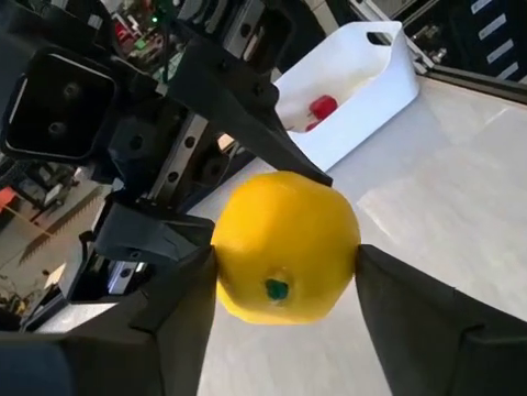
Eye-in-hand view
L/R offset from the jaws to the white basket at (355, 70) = Right: 5 inches
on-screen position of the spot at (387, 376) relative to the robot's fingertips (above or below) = Below
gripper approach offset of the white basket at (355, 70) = 17 inches
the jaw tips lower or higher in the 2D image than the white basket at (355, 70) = Lower
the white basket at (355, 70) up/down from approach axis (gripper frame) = Up: 2 inches
